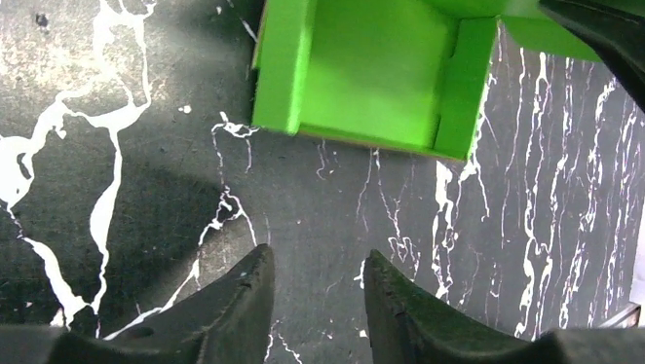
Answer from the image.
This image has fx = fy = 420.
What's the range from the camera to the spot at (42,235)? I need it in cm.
approx. 12.8 cm
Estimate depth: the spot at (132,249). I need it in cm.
approx. 14.6 cm
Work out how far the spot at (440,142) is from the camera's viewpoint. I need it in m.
approx. 0.246 m
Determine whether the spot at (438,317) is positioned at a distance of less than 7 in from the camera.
yes
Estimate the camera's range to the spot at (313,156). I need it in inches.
approx. 7.7 in
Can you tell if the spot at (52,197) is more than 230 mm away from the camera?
no
